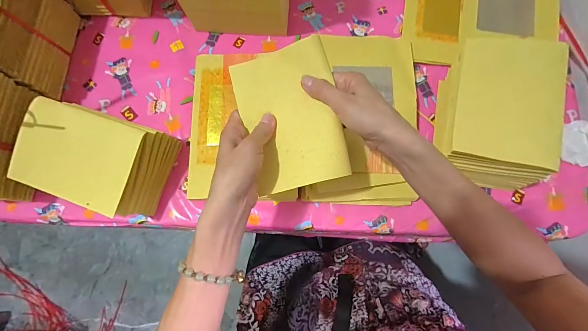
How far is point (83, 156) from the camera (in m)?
0.35
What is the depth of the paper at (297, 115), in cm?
32.0
